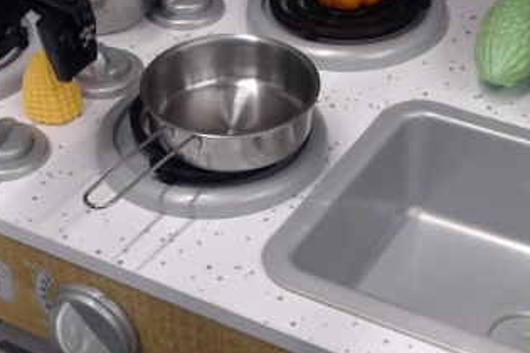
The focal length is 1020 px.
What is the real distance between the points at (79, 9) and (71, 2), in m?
0.006
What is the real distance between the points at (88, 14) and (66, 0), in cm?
2.4
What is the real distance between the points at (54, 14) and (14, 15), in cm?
7.8
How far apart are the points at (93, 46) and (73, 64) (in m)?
0.016
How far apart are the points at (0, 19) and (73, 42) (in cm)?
7.2
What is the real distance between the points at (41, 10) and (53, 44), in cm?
2.1
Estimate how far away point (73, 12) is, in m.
0.520
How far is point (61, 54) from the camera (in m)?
0.549
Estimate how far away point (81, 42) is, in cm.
53.9
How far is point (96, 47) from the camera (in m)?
0.572
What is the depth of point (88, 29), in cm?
53.7
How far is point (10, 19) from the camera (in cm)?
59.9
